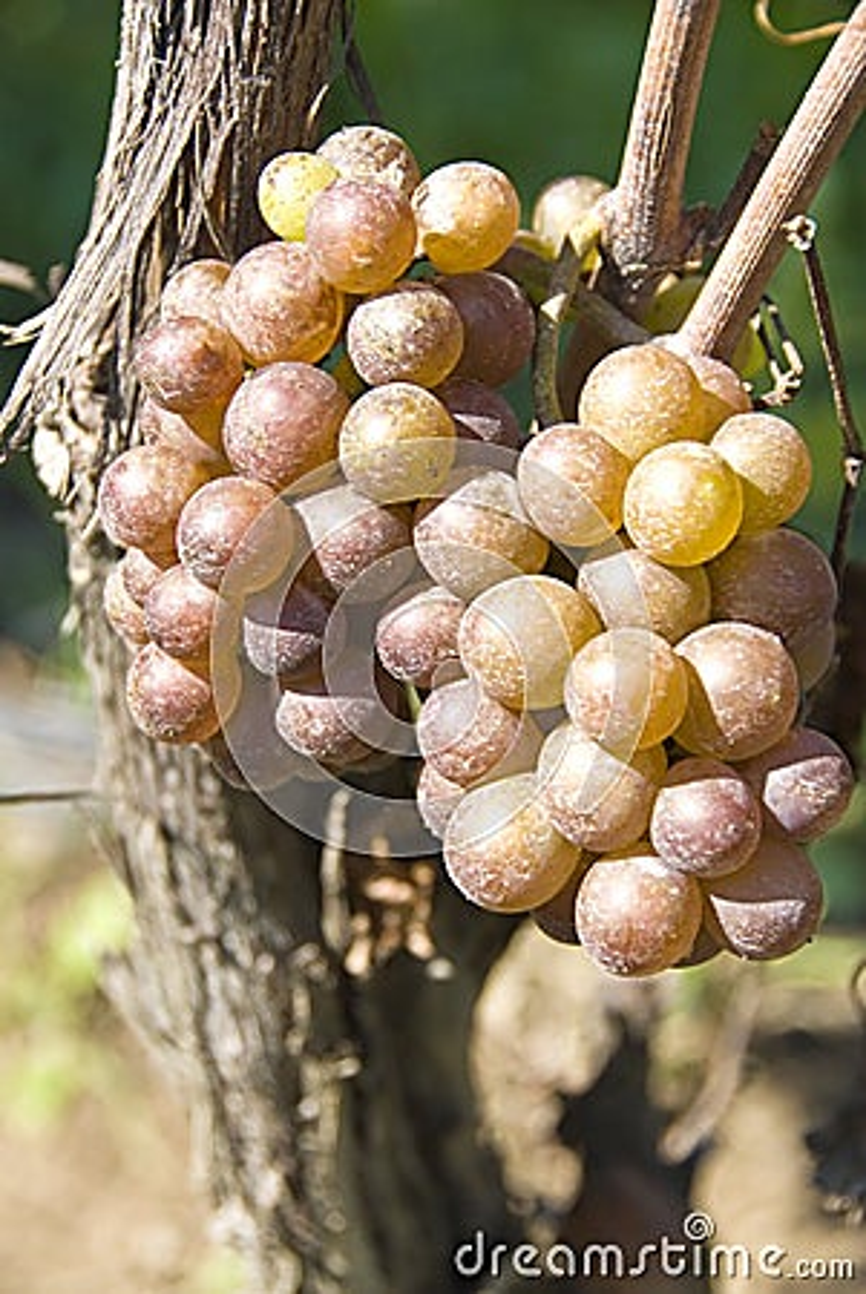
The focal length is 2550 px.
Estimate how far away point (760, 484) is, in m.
0.28
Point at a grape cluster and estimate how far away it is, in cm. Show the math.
Pixel: (479, 565)
Opposite edges: (202, 260), (812, 933)
Size in the image = √((812 - 202)² + (933 - 260)²) = 908 px
Real size ≈ 10.2 cm
Distance from the camera = focal length · real size / size in the image = 2550 · 10.2 / 908 = 28.6 cm
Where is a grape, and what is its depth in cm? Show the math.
Pixel: (507, 846)
Opposite edges: (476, 789), (536, 907)
Size in the image = √((536 - 476)² + (907 - 789)²) = 132 px
Real size ≈ 1.5 cm
Distance from the camera = focal length · real size / size in the image = 2550 · 1.5 / 132 = 29.0 cm
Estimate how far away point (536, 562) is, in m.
0.29
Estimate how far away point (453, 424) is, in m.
0.29
